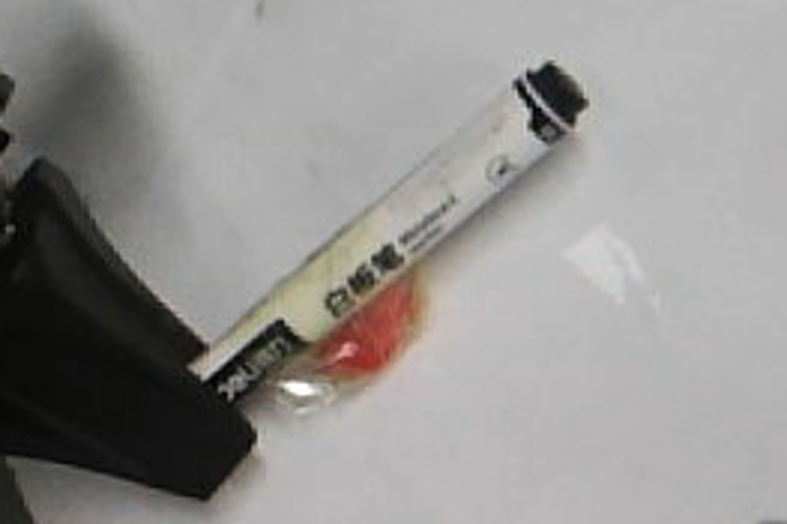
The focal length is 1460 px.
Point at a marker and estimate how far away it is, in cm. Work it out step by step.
Pixel: (516, 130)
Opposite edges: (213, 388), (572, 81)
Apparent span = sqrt((572 - 213)^2 + (388 - 81)^2) = 472 px
Real span ≈ 10.3 cm
Distance = focal length * real span / apparent span = 1460 * 10.3 / 472 = 31.9 cm
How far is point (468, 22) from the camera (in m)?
0.34
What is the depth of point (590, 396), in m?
0.30
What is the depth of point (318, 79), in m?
0.36
